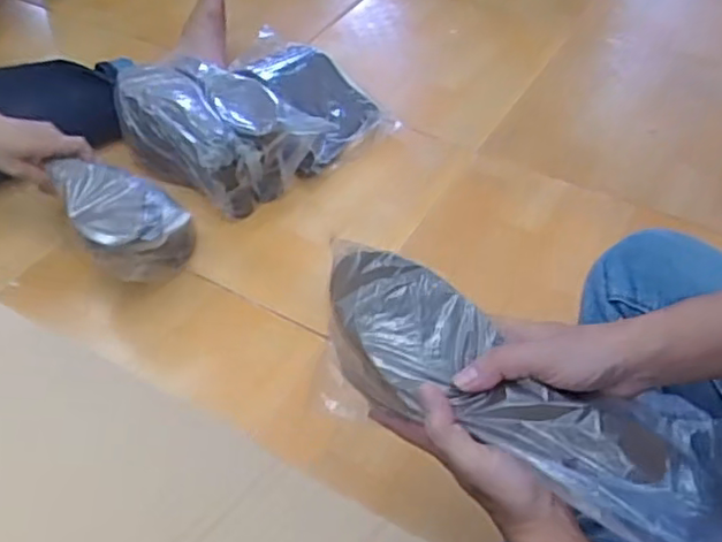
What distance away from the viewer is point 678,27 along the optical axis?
1.357 m

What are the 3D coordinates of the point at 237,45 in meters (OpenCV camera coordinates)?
(-0.230, -0.421, 1.377)

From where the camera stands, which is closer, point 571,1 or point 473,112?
point 473,112

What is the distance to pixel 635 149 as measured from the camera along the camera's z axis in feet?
3.607

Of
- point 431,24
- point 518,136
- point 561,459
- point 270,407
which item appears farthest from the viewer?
point 431,24

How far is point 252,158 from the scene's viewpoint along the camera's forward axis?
3.113ft

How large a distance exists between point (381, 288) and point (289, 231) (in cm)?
51.6

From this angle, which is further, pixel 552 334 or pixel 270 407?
pixel 270 407

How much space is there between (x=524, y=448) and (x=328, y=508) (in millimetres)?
143

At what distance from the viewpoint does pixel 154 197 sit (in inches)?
34.05

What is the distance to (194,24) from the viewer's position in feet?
3.936

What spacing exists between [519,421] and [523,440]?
0.012 meters

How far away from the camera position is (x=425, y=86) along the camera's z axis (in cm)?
123.0

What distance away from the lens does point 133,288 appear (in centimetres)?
90.9

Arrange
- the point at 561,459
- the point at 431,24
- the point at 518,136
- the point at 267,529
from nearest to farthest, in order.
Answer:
the point at 267,529
the point at 561,459
the point at 518,136
the point at 431,24

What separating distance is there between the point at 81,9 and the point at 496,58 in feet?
2.644

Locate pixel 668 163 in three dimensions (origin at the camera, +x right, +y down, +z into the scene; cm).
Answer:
(44.2, -15.4, 106.0)

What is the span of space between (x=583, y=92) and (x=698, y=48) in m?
0.254

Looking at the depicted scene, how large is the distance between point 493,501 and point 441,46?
1.016 meters

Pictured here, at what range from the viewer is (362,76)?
1.220m

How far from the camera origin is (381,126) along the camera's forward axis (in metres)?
1.113

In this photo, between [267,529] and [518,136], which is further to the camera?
[518,136]

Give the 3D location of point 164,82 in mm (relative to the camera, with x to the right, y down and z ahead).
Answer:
(-272, -261, 1019)
